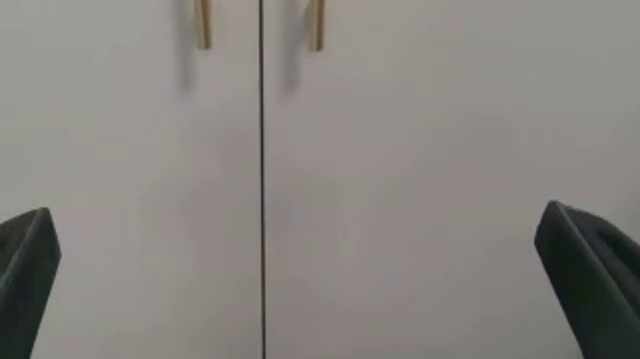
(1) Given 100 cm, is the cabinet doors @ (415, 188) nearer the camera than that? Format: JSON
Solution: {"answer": true}
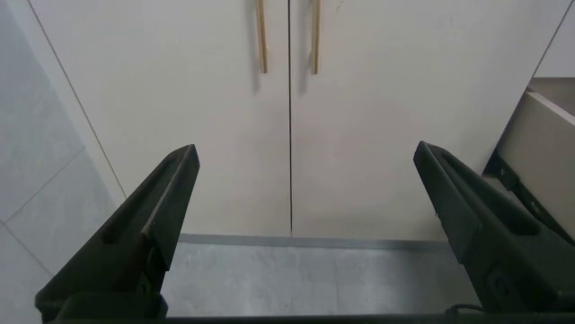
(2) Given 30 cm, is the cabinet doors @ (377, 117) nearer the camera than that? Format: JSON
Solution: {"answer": false}
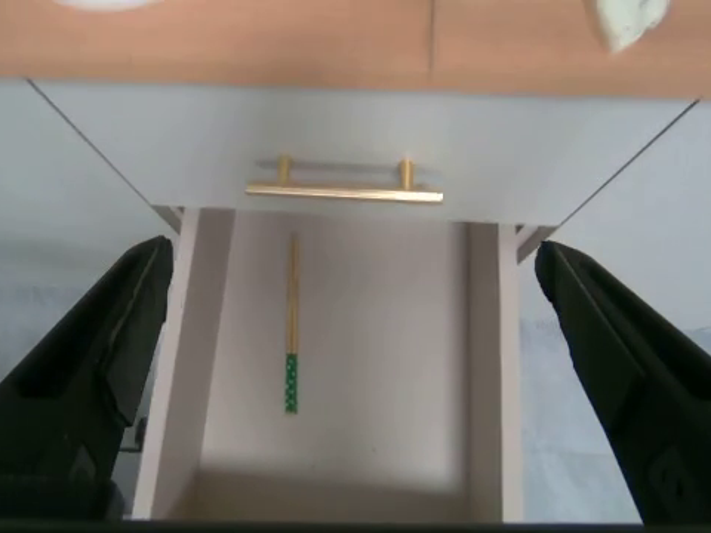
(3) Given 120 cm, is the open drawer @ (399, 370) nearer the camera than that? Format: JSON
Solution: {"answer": true}
